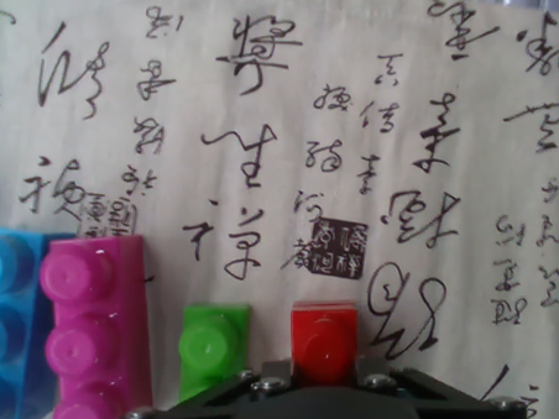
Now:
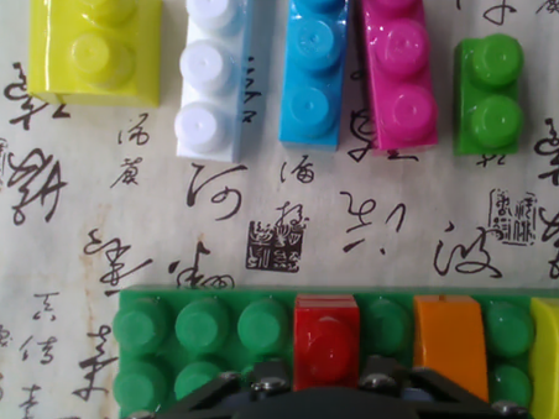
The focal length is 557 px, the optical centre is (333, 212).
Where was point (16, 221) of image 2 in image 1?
out of view
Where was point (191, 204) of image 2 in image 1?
out of view
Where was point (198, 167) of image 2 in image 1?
out of view
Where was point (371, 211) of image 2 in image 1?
out of view
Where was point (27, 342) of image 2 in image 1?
out of view
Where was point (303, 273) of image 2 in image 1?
out of view
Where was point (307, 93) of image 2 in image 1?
out of view
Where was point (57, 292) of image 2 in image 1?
out of view
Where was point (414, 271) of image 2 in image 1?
out of view
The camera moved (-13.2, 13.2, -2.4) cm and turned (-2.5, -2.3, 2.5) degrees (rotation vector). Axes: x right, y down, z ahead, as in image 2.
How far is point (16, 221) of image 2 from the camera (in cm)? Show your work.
In image 1: out of view, so can't triangulate
Depth ≈ 31.8 cm
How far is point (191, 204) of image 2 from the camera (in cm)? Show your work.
In image 1: out of view, so can't triangulate
Depth ≈ 32.0 cm
